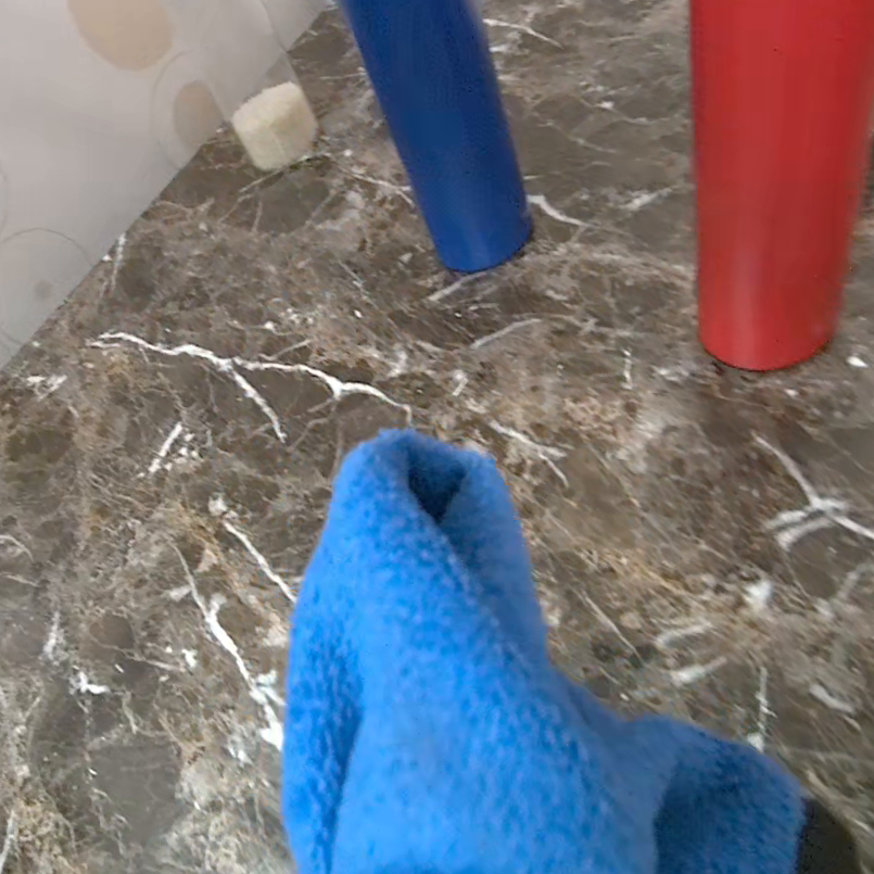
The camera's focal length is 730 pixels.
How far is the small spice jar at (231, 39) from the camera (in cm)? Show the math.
Actual span ≈ 5.8 cm
Endpoints: (197, 55), (271, 22)
Apparent span = √((271 - 197)² + (55 - 22)²) = 81 px
Depth = focal length · actual span / apparent span = 730 · 5.8 / 81 = 52.3 cm
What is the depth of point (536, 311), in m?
0.43
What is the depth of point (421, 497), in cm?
10.6
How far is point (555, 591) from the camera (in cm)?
35.0
